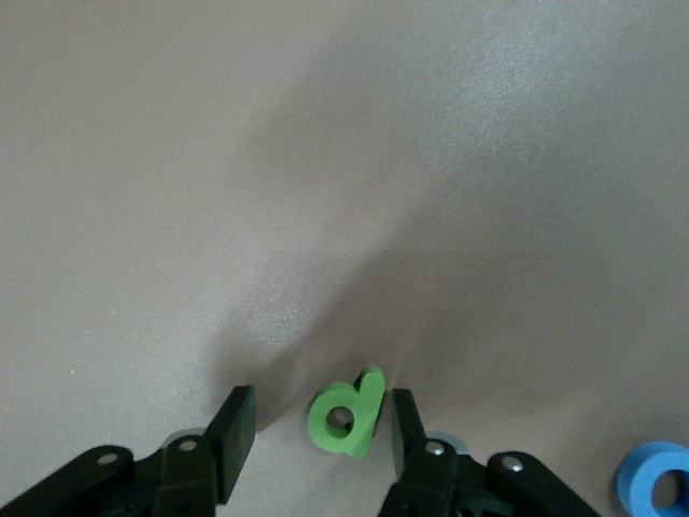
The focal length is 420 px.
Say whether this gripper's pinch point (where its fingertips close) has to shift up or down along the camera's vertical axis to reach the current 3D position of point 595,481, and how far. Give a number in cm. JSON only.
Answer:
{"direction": "down", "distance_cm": 2.0}

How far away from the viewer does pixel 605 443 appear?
6.10 inches

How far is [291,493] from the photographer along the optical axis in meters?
0.16

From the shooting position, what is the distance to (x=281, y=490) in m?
0.16

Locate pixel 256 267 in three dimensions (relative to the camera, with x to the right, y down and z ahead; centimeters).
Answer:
(-3.4, 0.2, 15.6)

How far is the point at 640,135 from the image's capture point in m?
0.15

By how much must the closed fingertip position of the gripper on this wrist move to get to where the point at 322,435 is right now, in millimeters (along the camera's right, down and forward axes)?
(1, 0, -13)

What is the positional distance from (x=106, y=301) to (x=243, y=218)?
62 millimetres

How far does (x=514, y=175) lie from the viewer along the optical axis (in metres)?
0.15

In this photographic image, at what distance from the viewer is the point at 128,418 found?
0.520 ft

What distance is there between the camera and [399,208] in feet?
0.51

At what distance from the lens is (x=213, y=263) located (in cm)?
15.7

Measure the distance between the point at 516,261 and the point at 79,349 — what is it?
0.553 feet

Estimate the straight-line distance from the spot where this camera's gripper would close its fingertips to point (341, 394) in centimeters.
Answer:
2.1

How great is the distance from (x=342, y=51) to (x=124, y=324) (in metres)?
0.13

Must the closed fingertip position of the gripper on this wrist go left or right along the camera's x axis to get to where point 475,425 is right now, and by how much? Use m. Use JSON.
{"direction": "right", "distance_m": 0.058}

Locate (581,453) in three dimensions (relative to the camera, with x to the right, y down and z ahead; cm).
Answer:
(8.8, 7.2, 15.5)

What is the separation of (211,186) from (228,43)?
0.05 meters

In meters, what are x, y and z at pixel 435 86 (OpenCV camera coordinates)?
(0.032, -0.065, 0.153)

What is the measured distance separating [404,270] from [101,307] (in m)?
0.12

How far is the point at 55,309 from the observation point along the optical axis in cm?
15.8

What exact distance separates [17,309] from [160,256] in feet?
0.20
